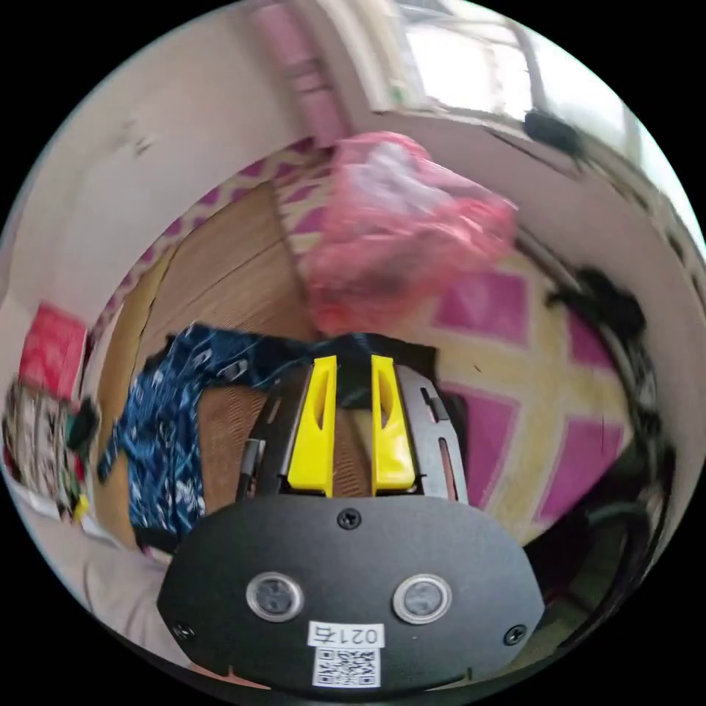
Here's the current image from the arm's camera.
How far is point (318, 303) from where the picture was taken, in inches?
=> 14.5 in
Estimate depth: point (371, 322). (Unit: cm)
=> 35.1 cm
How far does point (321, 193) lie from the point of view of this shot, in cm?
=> 62.7 cm
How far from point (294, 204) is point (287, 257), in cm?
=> 35.3 cm
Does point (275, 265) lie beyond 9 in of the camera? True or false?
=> True
